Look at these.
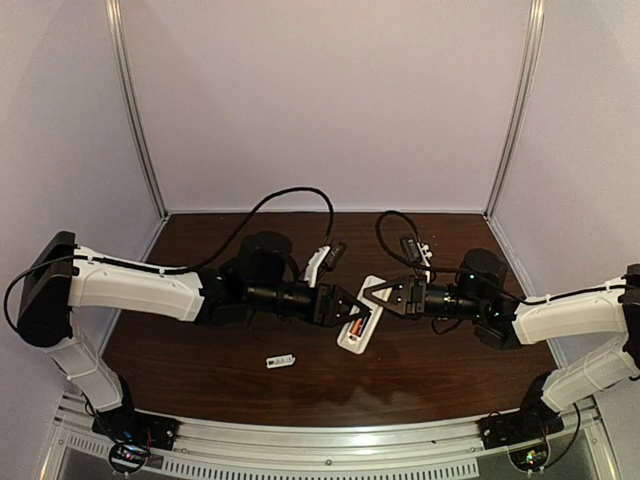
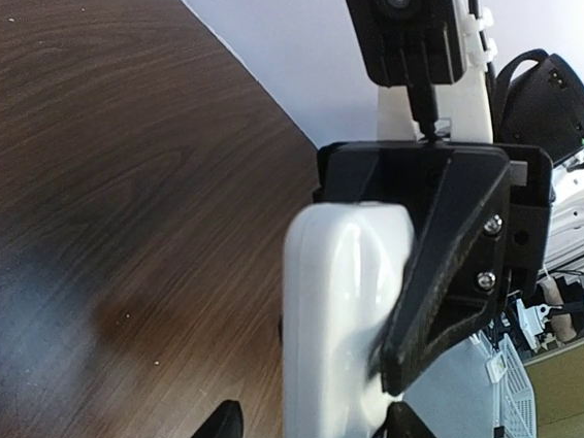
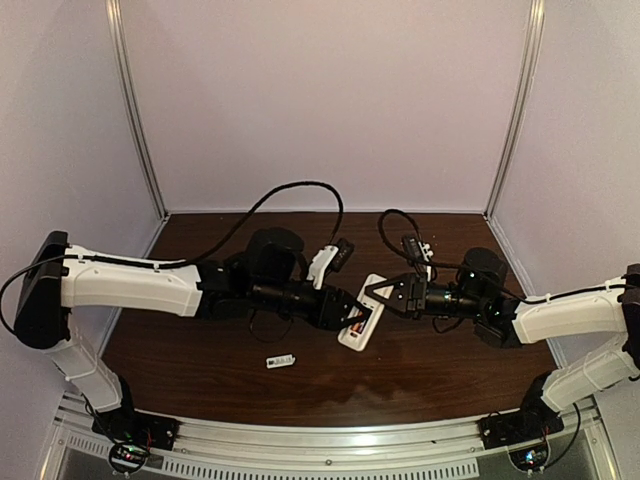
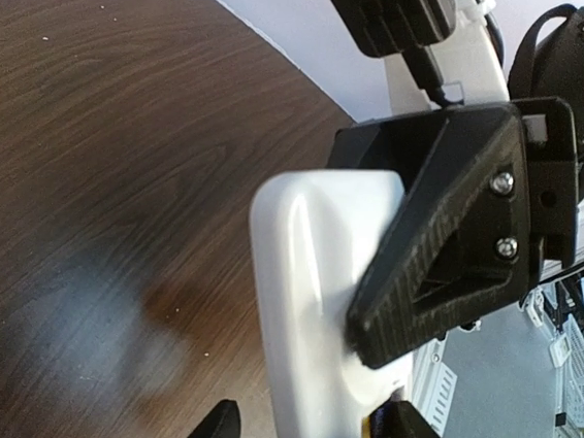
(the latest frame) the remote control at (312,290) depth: 7 centimetres
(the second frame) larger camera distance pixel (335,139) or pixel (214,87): pixel (335,139)
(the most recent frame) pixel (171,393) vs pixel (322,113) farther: pixel (322,113)
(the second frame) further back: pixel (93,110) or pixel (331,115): pixel (331,115)
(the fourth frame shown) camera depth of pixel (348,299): 7 centimetres
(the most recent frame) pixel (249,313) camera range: 29 centimetres
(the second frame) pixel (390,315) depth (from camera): 7 centimetres
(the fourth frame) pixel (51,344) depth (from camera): 20 centimetres
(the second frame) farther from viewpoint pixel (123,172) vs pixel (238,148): pixel (238,148)
